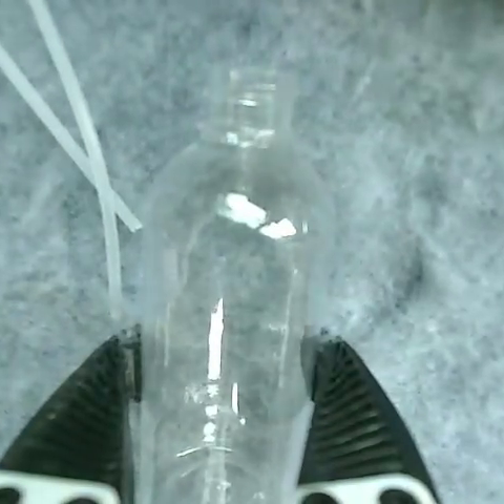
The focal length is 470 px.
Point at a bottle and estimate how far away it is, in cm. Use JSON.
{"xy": [236, 223], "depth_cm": 11.2}
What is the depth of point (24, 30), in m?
0.108
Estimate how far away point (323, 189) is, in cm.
11.7
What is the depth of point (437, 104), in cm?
11.2
